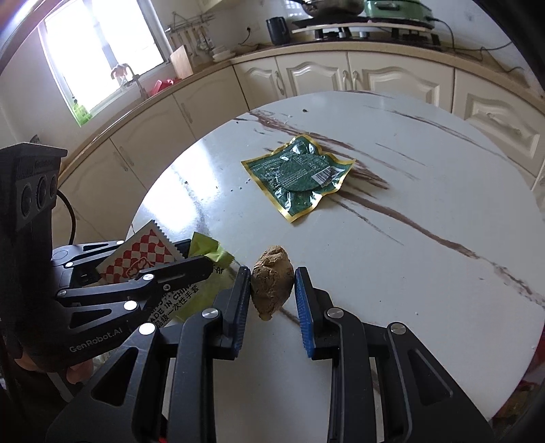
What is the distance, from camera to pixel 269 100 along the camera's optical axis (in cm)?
113.7

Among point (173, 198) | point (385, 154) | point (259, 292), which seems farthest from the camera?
point (173, 198)

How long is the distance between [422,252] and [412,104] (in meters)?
0.33

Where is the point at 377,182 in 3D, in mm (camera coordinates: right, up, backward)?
(109, 37, -191)

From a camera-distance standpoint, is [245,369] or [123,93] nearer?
[245,369]

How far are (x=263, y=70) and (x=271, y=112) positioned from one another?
86.8 cm

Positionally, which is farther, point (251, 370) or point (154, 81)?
point (154, 81)

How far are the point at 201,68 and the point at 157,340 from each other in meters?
1.95

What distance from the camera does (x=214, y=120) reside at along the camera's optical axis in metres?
1.24

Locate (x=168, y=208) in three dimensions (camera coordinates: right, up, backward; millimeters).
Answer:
(-137, 15, -260)

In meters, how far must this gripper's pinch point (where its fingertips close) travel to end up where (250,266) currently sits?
0.04

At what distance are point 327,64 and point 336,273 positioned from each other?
903mm

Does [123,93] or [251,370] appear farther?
[123,93]

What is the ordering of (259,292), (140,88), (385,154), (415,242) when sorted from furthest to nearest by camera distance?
(140,88) > (385,154) > (415,242) > (259,292)

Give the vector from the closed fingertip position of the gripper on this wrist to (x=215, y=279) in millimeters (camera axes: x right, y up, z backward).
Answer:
(-42, -8, -18)

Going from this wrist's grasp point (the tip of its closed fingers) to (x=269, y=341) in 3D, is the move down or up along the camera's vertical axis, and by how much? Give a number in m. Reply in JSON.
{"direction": "down", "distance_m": 0.047}

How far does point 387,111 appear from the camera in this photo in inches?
11.16

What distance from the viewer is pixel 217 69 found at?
41.54 inches

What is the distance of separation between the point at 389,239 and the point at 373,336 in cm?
10.3

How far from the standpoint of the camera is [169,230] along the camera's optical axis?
0.753 feet

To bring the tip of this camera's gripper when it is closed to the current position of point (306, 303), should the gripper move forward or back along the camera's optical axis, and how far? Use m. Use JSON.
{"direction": "back", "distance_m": 0.039}

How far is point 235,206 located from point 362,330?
182 mm

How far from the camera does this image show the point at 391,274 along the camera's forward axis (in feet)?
0.43

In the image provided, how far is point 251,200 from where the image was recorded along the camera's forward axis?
22.3cm

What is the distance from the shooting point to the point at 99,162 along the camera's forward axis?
85.3cm

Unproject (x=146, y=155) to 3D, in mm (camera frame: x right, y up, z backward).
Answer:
(-731, 375, -1046)

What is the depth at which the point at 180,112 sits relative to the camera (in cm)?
106.1
